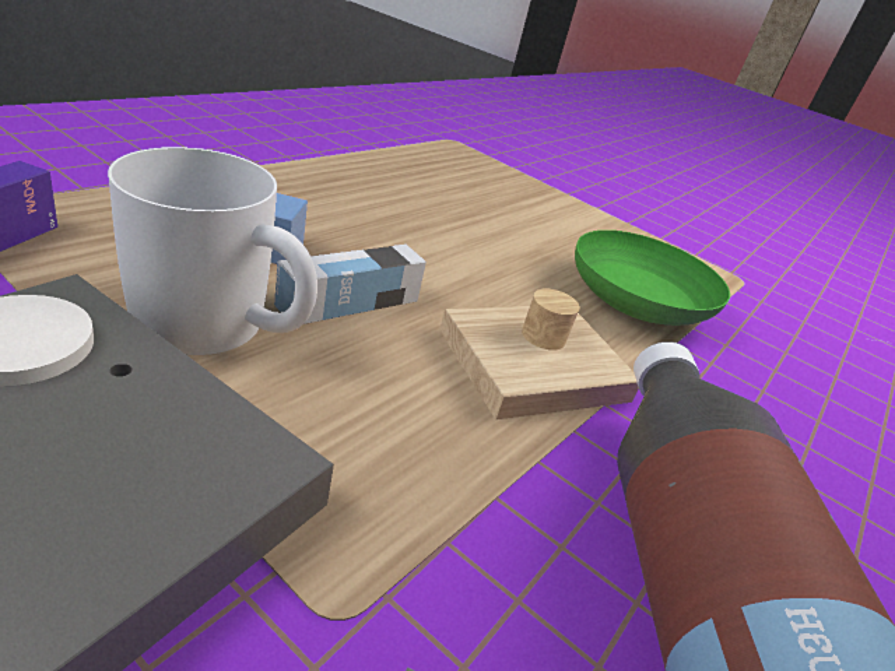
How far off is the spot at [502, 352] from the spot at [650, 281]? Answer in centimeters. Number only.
19.2
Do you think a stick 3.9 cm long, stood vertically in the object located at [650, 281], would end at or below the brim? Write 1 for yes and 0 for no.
0
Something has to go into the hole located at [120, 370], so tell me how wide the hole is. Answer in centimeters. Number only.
0.8
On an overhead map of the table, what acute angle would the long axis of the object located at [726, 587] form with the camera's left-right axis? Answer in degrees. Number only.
87
